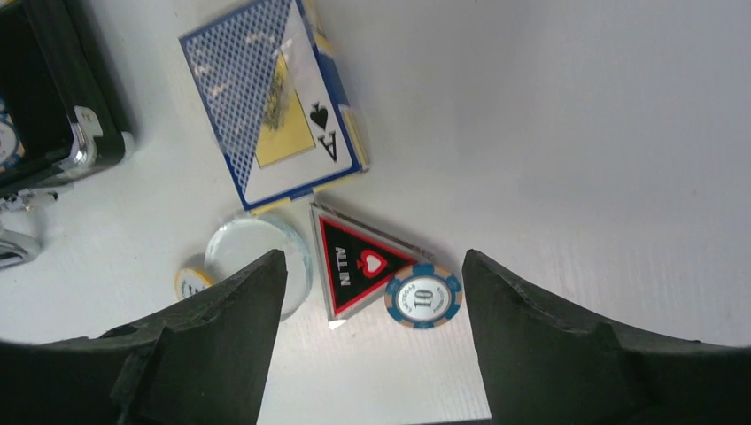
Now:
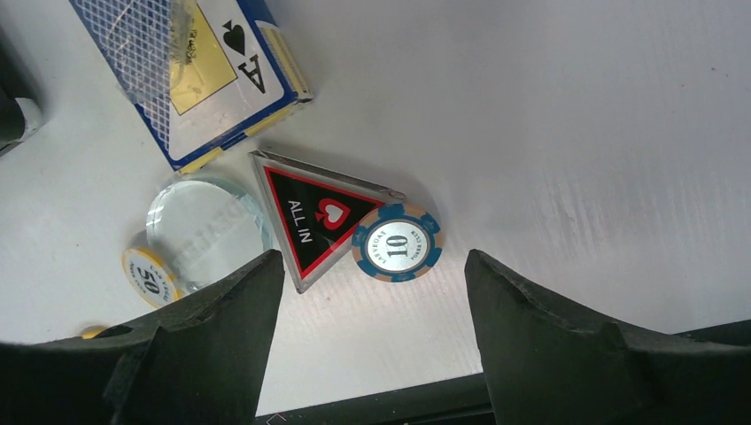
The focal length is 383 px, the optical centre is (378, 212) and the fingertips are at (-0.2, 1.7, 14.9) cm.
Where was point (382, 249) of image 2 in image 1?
[410, 299]
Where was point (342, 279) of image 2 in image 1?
[369, 320]
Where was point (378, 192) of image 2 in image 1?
[413, 251]
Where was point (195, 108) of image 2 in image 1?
[274, 165]
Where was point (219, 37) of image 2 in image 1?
[306, 113]
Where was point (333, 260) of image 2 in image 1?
[365, 303]
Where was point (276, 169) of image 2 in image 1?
[329, 220]
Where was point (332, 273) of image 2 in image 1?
[362, 313]
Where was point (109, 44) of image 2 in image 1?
[213, 104]
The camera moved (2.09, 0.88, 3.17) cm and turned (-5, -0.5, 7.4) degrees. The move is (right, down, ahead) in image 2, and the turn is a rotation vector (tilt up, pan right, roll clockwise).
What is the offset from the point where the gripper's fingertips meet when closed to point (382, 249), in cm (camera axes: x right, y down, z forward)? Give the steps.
Same point in image 1: (410, 299)
Lens distortion: small
Without the rotation = (410, 299) rotated by (5, 0.5, -7.4) degrees = (421, 260)
Parallax in x = 421 - 382 = 39 px
Pixels from centre = 421 - 378 = 43 px
Depth = (focal length * move right - pixels from centre * move ahead) / parallax = (383 * 2.09 - 43 * 3.17) / 39 = (800.47 - 136.31) / 39 = 664.16 / 39 = 17.0 cm
Right of the camera = (x - centre x) * depth / focal length = (382 - 378) * 17.0 / 383 = 0.2 cm
Down from the camera = (y - centre y) * depth / focal length = (249 - 212) * 17.0 / 383 = 1.6 cm
From the fingertips = (right, down, depth) - fingertips = (0.2, 1.6, 17.0) - (-0.2, 1.7, 14.9) = (0.4, -0.1, 2.1) cm
Between the fingers? maybe
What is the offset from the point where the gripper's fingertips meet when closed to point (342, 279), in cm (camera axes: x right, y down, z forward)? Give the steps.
Same point in image 1: (369, 320)
Lens distortion: small
Without the rotation = (369, 320) rotated by (5, 0.5, -7.4) degrees = (384, 285)
Parallax in x = 384 - 342 = 42 px
Pixels from centre = 384 - 378 = 6 px
Depth = (focal length * move right - pixels from centre * move ahead) / parallax = (383 * 2.09 - 6 * 3.17) / 42 = (800.47 - 19.02) / 42 = 781.45 / 42 = 18.6 cm
Right of the camera = (x - centre x) * depth / focal length = (342 - 378) * 18.6 / 383 = -1.7 cm
Down from the camera = (y - centre y) * depth / focal length = (279 - 212) * 18.6 / 383 = 3.3 cm
From the fingertips = (right, down, depth) - fingertips = (-1.7, 3.3, 18.6) - (-0.2, 1.7, 14.9) = (-1.5, 1.6, 3.7) cm
Between the fingers? no
